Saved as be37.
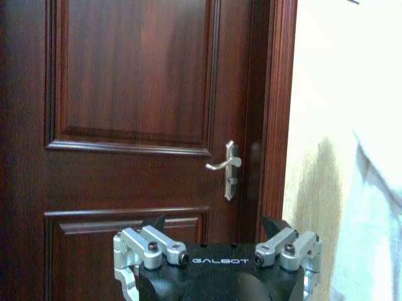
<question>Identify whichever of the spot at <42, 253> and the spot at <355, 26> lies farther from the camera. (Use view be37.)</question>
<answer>The spot at <355, 26>.</answer>
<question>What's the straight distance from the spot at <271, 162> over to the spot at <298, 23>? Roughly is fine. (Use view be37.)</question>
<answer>335mm.</answer>
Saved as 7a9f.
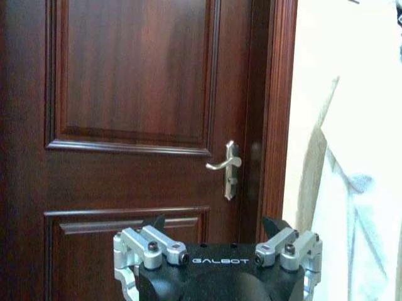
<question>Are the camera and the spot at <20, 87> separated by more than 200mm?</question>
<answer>Yes.</answer>
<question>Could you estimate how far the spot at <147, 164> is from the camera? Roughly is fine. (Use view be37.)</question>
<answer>605mm.</answer>
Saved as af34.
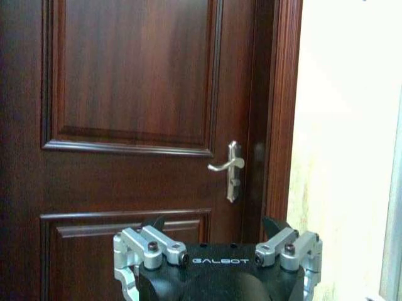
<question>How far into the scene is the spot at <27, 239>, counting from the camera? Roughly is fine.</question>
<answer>504mm.</answer>
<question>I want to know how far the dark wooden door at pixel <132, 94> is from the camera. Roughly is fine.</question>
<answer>561mm.</answer>
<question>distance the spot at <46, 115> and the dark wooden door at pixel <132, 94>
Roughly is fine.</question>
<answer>208mm.</answer>
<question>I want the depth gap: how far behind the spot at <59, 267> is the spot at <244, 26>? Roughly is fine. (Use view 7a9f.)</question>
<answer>127mm.</answer>
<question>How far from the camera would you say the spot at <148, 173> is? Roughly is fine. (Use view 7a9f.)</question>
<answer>607mm.</answer>
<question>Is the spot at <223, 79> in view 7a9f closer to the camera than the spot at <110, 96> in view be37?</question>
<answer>No.</answer>
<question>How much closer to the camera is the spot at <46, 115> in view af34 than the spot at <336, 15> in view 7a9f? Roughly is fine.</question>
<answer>177mm.</answer>
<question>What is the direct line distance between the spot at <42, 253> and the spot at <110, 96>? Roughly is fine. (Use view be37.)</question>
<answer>361mm.</answer>
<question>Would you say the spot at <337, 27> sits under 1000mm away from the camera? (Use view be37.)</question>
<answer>Yes.</answer>
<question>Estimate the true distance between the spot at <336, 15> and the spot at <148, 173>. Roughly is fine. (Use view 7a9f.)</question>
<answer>719mm.</answer>
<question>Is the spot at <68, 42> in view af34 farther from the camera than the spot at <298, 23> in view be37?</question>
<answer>No.</answer>
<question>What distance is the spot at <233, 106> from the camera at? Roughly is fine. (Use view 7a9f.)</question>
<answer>682mm.</answer>
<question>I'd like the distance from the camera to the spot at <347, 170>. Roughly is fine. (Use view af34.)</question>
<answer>711mm.</answer>
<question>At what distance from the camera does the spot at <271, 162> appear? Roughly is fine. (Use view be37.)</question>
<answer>606mm.</answer>
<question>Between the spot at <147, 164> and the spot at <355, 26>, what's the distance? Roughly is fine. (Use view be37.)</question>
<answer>782mm.</answer>
